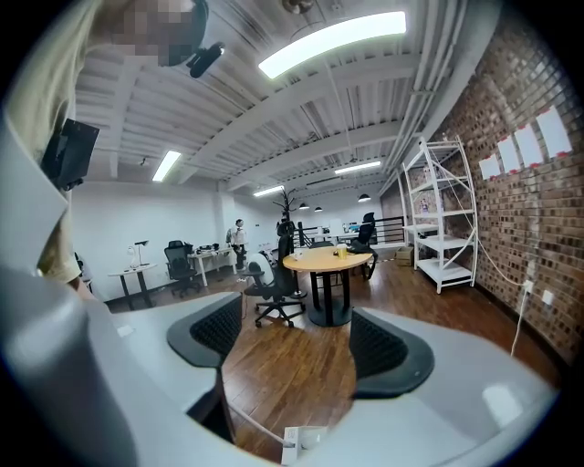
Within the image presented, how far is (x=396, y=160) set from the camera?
3118 mm

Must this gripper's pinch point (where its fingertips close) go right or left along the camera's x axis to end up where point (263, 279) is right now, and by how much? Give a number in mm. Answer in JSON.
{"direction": "left", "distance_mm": 304}

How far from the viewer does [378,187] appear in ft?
13.549

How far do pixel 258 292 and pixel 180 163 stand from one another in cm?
342.8

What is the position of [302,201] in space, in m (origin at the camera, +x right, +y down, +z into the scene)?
(0.370, -1.013, 5.109)

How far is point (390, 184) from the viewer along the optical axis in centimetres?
401.0

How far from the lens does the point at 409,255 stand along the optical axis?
7.208 feet

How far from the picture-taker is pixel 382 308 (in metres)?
1.305

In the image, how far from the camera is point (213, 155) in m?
2.246

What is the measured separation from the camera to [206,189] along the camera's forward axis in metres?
3.860

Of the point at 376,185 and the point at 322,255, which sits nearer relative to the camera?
the point at 322,255

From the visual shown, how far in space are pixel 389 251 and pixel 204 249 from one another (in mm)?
4959

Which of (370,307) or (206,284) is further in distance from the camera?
(206,284)

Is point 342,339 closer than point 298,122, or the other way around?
point 342,339

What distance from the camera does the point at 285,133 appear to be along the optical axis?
2450 millimetres

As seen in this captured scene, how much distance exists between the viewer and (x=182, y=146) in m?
2.049

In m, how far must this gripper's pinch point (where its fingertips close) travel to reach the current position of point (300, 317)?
1.702

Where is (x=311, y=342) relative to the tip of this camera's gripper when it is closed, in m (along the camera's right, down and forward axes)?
(0.183, 1.008, 0.953)

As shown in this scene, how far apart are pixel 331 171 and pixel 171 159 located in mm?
4342

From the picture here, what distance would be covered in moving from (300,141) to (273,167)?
0.981 m

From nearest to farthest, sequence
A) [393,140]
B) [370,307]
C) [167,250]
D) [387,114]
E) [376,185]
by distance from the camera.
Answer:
[370,307], [387,114], [167,250], [393,140], [376,185]

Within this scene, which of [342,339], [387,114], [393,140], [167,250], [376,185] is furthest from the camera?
[376,185]

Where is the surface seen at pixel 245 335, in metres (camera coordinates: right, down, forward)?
(-0.509, 1.148, 1.218)

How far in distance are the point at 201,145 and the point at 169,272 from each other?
2708 mm

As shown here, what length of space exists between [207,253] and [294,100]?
3.301 metres

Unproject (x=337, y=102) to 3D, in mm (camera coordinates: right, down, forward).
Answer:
(708, -1999, 1692)

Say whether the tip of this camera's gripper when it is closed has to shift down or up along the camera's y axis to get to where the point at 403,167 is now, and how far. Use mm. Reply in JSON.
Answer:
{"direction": "up", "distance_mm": 1167}
